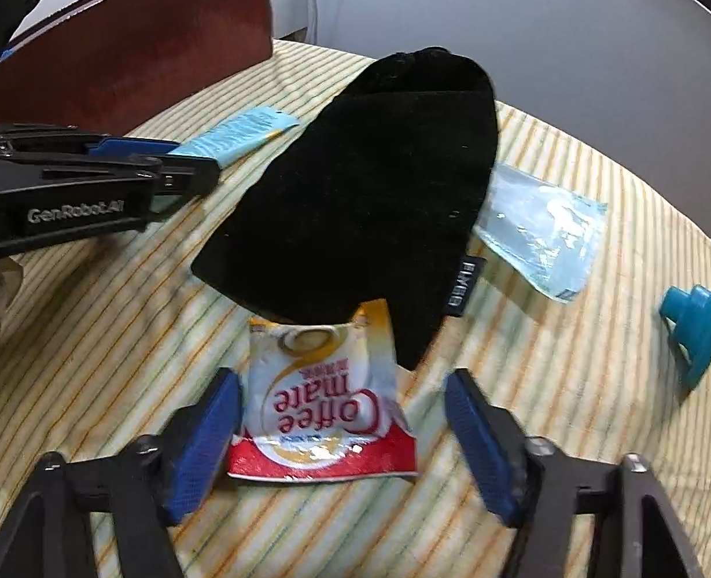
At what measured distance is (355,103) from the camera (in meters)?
0.160

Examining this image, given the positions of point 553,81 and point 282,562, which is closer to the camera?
point 282,562

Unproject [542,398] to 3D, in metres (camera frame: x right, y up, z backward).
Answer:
(0.072, -0.042, -0.120)

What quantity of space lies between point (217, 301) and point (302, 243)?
0.140 feet

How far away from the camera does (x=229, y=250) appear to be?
14.0 centimetres

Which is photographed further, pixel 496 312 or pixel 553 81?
pixel 553 81

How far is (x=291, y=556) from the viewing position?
9.1 cm

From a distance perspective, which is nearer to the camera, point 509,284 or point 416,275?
point 416,275

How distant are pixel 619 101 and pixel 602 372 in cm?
52.6

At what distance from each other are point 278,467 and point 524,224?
0.437 ft

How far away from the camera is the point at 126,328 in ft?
0.419

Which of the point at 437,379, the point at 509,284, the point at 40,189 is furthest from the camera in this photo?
the point at 509,284

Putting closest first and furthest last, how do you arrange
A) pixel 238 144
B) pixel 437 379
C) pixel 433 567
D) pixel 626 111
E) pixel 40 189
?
pixel 40 189, pixel 433 567, pixel 437 379, pixel 238 144, pixel 626 111

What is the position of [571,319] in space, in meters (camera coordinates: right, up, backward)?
(0.095, -0.014, -0.137)

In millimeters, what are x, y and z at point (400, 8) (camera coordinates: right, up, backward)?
(83, 475, -472)

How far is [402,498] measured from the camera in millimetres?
102

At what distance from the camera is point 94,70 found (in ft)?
0.482

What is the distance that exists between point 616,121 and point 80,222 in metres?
0.659

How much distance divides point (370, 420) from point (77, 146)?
17.6 centimetres

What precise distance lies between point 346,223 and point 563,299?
0.089m

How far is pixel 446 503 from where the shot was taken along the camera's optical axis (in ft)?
0.332

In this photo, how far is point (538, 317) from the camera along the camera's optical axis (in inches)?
5.41

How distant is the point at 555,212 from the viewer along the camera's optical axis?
0.468ft
